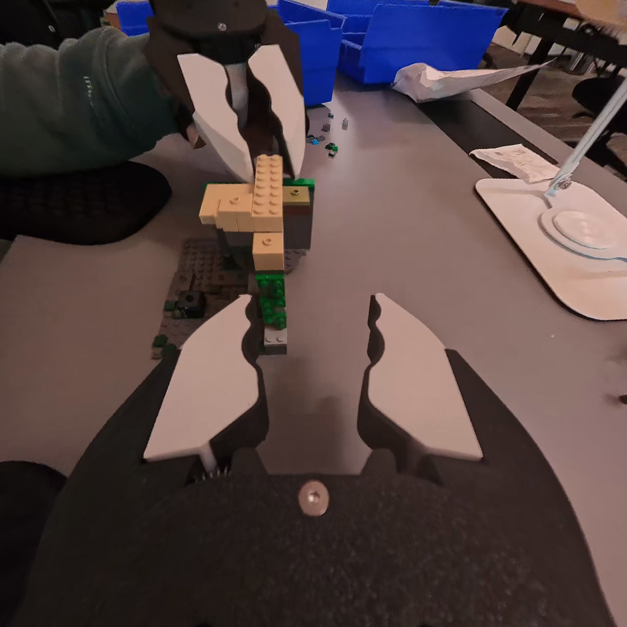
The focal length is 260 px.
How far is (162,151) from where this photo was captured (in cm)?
35.9

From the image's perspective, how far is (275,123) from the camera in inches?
7.02

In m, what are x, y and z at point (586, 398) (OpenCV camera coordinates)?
(0.201, 0.063, 0.193)

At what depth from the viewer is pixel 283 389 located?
18.5 centimetres

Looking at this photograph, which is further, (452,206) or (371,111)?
(371,111)

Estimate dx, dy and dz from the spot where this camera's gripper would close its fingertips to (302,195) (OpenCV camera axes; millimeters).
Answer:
(-7, -65, 19)

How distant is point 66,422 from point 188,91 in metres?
0.222

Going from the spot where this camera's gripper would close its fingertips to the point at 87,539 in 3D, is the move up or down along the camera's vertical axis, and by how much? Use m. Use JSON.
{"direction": "down", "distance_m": 0.049}

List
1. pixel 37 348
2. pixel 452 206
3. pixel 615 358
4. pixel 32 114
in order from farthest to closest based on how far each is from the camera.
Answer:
pixel 452 206
pixel 32 114
pixel 615 358
pixel 37 348

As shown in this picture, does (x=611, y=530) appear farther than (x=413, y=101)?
No

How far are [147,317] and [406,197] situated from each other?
314 millimetres

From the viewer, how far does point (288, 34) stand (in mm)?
186

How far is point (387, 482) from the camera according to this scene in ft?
0.170

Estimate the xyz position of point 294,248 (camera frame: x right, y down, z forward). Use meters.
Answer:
(-0.015, -0.051, 0.205)

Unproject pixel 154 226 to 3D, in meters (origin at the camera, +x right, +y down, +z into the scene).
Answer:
(-0.164, -0.090, 0.273)

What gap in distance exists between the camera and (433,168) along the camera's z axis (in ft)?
1.228

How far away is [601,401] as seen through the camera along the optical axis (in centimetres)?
19.3

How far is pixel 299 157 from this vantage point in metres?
0.177

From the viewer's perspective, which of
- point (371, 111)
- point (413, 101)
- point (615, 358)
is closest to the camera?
point (615, 358)

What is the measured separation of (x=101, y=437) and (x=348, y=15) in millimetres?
856

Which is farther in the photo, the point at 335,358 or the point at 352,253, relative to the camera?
the point at 352,253

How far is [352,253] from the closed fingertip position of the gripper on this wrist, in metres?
0.139

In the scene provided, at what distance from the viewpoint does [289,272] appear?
0.246 metres

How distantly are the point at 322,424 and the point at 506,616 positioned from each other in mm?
141

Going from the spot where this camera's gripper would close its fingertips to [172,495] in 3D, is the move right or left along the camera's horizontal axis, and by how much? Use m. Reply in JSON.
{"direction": "left", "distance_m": 0.027}

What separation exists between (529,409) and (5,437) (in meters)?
0.340

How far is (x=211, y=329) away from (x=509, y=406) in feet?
0.680
